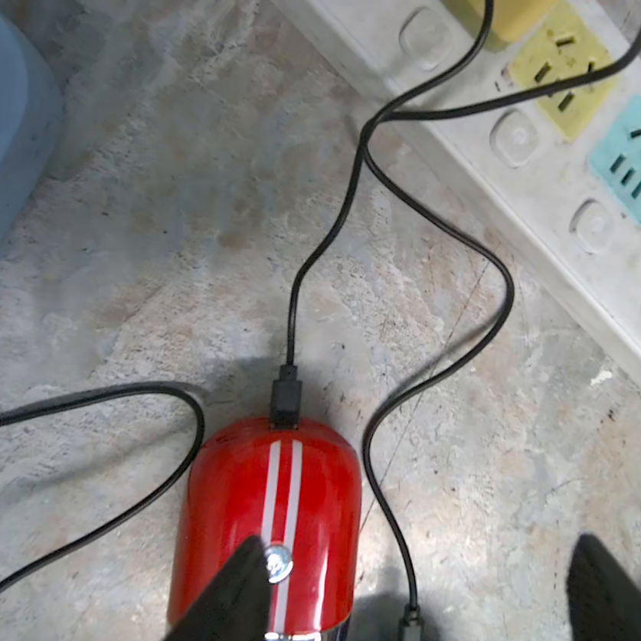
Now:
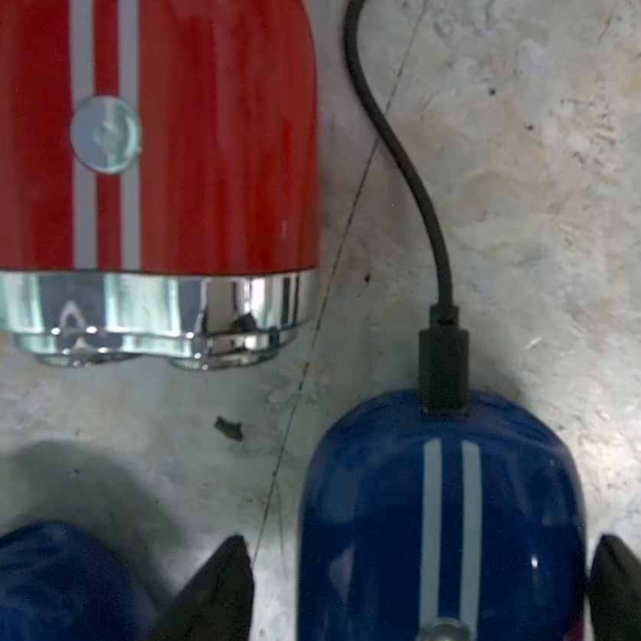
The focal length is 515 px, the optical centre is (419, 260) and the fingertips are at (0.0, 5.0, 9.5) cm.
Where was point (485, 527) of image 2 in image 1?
out of view
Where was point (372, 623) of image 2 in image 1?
out of view
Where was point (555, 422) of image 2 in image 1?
out of view
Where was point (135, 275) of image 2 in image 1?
[285, 635]
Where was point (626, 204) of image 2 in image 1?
[498, 526]
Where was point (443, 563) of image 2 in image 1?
out of view
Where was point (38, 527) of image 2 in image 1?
out of view
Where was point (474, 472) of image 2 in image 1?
out of view
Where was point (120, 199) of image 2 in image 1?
[277, 595]
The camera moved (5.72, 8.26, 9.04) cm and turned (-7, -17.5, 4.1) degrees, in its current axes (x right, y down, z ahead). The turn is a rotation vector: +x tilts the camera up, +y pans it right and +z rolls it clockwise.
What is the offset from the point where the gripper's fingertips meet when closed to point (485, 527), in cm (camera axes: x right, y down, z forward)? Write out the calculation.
Same point in image 1: out of view, so can't triangulate
Estimated depth: about 8.5 cm
Right of the camera: about 1.1 cm
Down from the camera: about 4.1 cm
Offset = (right, down, depth) - fingertips = (1.1, 4.1, 8.5) - (0.0, 5.0, 9.5) = (1.1, -0.9, -1.0) cm
Between the fingers? maybe
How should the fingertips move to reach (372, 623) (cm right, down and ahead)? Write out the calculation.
Same point in image 1: out of view, so can't triangulate
Estimated depth: about 8.4 cm
Right of the camera: about -0.8 cm
Down from the camera: about 5.6 cm
Offset = (right, down, depth) - fingertips = (-0.8, 5.6, 8.4) - (0.0, 5.0, 9.5) = (-0.8, 0.6, -1.1) cm
Between the fingers? yes
